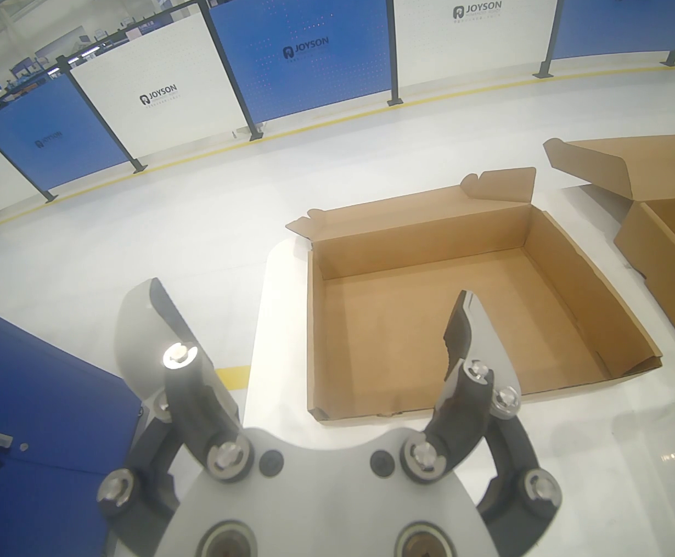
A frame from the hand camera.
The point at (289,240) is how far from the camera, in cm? 50.0 centimetres
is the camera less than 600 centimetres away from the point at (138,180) yes
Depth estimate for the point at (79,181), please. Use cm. 315.2 centimetres
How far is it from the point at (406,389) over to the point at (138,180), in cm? 366.9 centimetres
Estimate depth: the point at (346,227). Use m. 0.448 metres
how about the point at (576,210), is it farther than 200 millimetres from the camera yes
